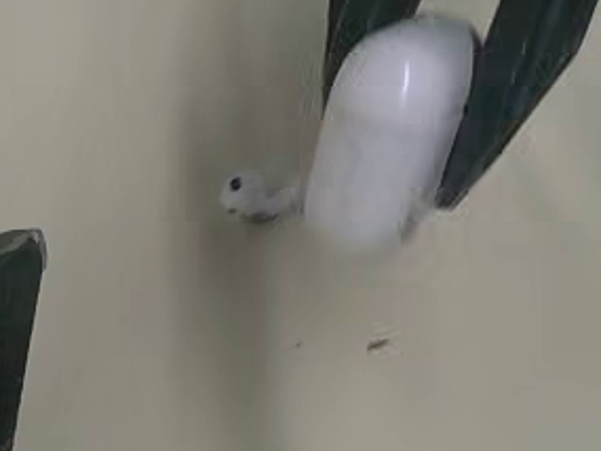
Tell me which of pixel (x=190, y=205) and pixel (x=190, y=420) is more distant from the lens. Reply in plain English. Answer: The more distant is pixel (x=190, y=205).
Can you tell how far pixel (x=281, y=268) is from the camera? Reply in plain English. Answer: It's roughly 27.0 cm from the lens.
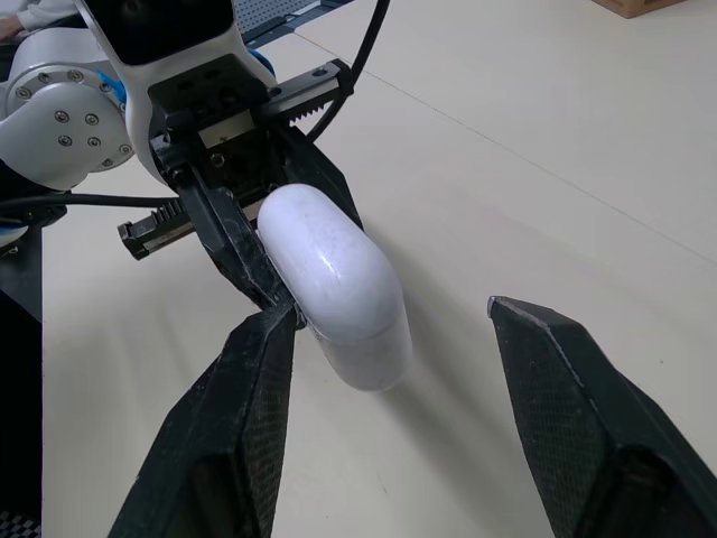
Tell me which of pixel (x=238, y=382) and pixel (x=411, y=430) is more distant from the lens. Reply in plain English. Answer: The more distant is pixel (x=411, y=430).
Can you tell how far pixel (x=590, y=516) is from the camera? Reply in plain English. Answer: It's roughly 6.4 cm from the lens.
